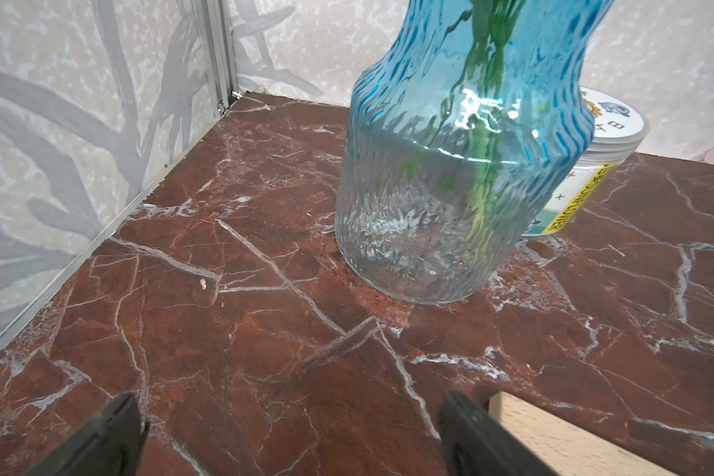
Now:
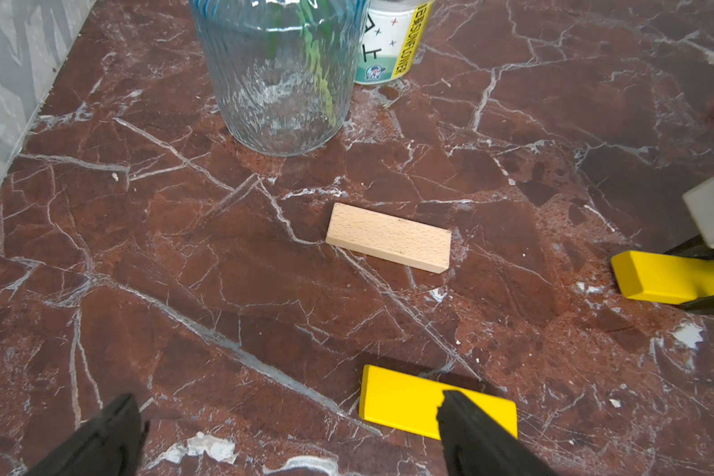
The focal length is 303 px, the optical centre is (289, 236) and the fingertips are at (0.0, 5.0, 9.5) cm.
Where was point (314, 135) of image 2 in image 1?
[452, 284]
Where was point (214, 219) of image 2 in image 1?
[316, 369]
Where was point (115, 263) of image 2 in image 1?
[176, 404]
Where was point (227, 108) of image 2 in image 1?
[346, 230]
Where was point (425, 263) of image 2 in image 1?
out of view
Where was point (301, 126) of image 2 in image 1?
[437, 271]
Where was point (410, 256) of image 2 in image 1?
out of view
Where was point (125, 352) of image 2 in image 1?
out of view
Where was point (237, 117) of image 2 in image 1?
[354, 243]
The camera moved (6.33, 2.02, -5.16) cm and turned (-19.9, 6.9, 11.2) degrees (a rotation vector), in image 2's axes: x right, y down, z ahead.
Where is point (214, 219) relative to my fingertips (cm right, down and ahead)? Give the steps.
In image 1: (316, 369)
Lens distortion: small
Corrected for the turn = (316, 369) rotated by (19.9, -6.9, -11.2) degrees = (292, 253)
Disparity in x = 292 - 214 = 78 px
Pixels from centre = 292 - 289 = 3 px
Depth = (focal length · move right - pixels from centre · move ahead) / disparity = (303 · 6.33 - 3 · (-5.16)) / 78 = (1917.99 - (-15.48)) / 78 = 1933.47 / 78 = 24.8 cm
Right of the camera = (x - centre x) · depth / focal length = (214 - 289) · 24.8 / 303 = -6.1 cm
Down from the camera = (y - centre y) · depth / focal length = (219 - 236) · 24.8 / 303 = -1.4 cm
Offset = (right, down, depth) - fingertips = (-6.1, -1.4, 24.8) - (0.0, 5.0, 9.5) = (-6.1, -6.4, 15.3) cm
Is that point where the fingertips would close? no
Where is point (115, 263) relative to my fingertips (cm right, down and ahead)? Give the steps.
In image 1: (176, 404)
Lens distortion: small
Corrected for the turn = (176, 404) rotated by (19.9, -6.9, -11.2) degrees = (173, 309)
Disparity in x = 173 - 115 = 58 px
Pixels from centre = 173 - 289 = -116 px
Depth = (focal length · move right - pixels from centre · move ahead) / disparity = (303 · 6.33 - (-116) · (-5.16)) / 58 = (1917.99 - 598.56) / 58 = 1319.43 / 58 = 22.7 cm
Right of the camera = (x - centre x) · depth / focal length = (115 - 289) · 22.7 / 303 = -13.0 cm
Down from the camera = (y - centre y) · depth / focal length = (263 - 236) · 22.7 / 303 = 2.0 cm
Offset = (right, down, depth) - fingertips = (-13.0, 2.0, 22.7) - (0.0, 5.0, 9.5) = (-13.0, -3.0, 13.2) cm
Is that point where the fingertips would close? no
